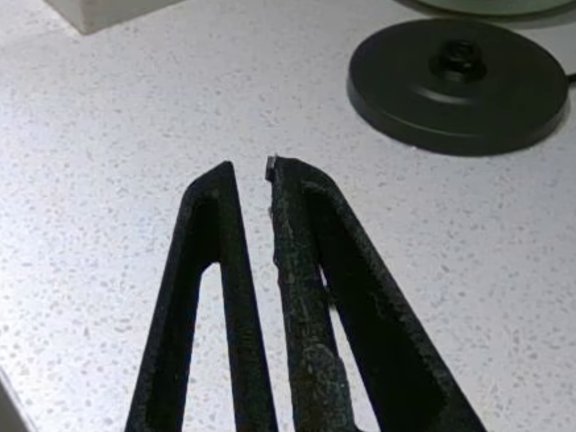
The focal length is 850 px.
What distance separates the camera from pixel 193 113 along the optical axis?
56.0 centimetres

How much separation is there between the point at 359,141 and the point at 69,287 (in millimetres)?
207

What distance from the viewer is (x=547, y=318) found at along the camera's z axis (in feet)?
1.444

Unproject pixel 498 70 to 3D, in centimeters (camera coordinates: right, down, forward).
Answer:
(13.5, -9.5, 56.9)

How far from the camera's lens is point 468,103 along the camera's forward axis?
21.61 inches

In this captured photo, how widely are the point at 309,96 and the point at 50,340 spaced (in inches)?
9.98

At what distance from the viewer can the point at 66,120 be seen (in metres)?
0.552

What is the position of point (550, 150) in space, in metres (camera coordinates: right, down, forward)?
(0.159, -0.040, 0.539)

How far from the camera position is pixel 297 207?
4.87 inches

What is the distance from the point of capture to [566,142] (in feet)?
1.793

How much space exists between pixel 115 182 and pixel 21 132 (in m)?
0.085

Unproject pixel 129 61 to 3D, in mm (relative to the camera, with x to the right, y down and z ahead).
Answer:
(-116, -112, 605)

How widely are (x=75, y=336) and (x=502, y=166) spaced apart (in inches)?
10.82

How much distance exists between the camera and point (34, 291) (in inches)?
17.33

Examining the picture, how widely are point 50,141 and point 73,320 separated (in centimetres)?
15.5

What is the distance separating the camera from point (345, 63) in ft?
1.994

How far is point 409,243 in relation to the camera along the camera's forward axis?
1.562ft

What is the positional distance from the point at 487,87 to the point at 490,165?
0.061 m
